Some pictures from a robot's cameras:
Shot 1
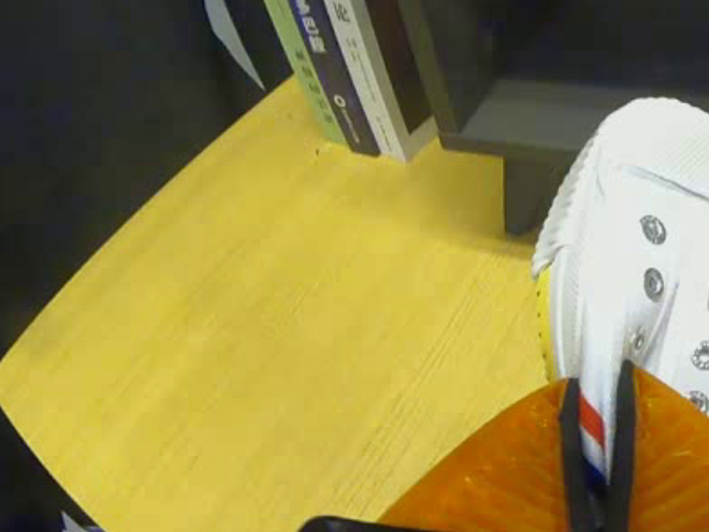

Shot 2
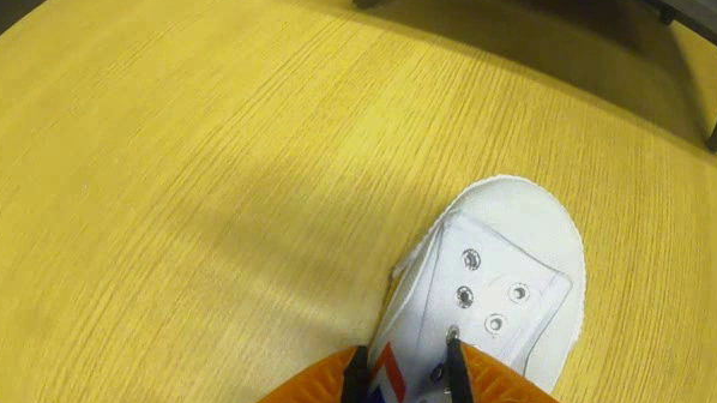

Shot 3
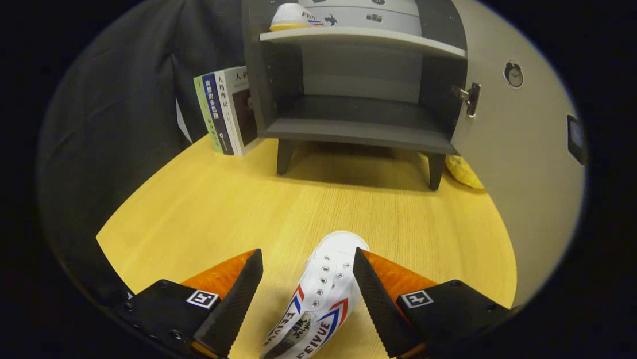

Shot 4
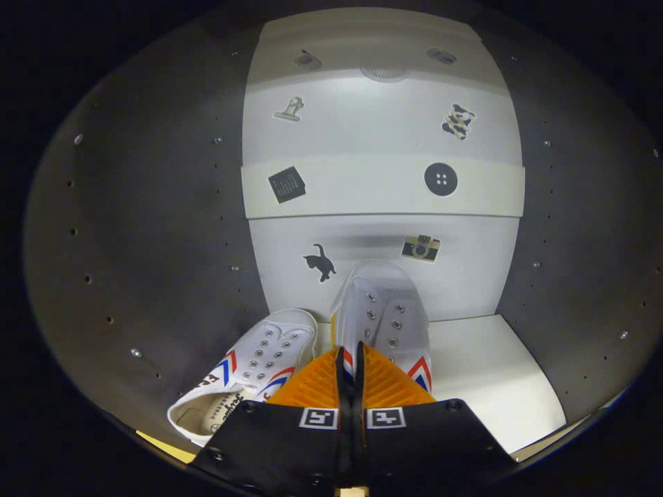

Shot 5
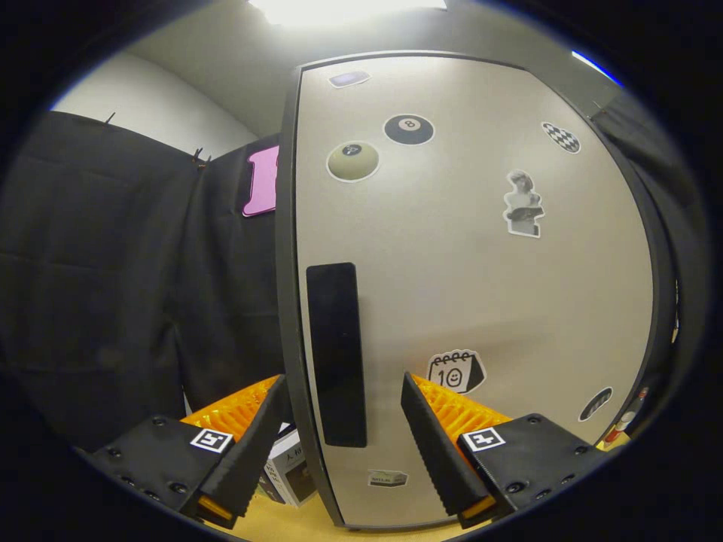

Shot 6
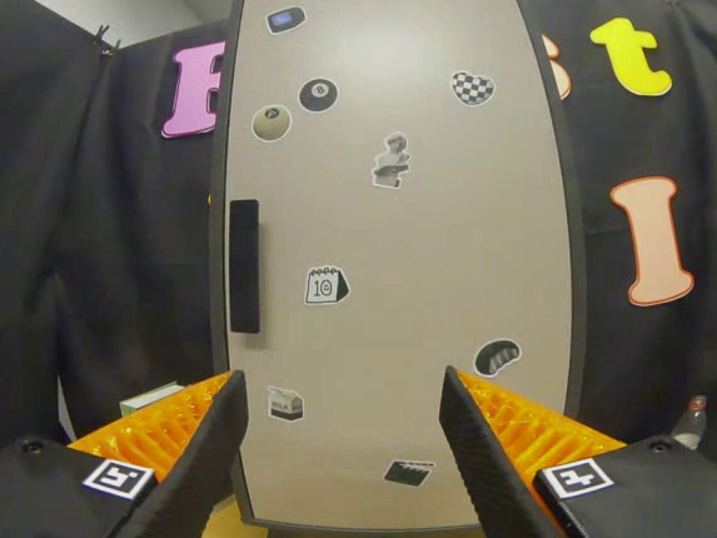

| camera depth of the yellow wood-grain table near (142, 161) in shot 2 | 20.1 centimetres. |
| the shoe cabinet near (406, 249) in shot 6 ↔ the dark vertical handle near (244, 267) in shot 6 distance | 15.7 centimetres. |
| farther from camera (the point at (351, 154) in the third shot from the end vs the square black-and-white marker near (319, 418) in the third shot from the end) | The point at (351, 154) in the third shot from the end. |
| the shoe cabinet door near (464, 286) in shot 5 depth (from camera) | 16.0 centimetres. |
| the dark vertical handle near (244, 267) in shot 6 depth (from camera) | 38.9 centimetres. |
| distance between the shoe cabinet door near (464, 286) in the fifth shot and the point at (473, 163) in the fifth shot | 11.6 centimetres. |
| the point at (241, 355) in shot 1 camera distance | 42.9 centimetres. |
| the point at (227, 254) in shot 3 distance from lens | 21.6 centimetres. |
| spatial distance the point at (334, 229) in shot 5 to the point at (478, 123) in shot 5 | 18.4 centimetres. |
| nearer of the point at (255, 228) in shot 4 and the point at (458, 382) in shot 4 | The point at (458, 382) in shot 4. |
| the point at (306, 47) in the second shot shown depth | 24.1 centimetres. |
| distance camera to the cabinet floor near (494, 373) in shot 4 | 15.8 centimetres. |
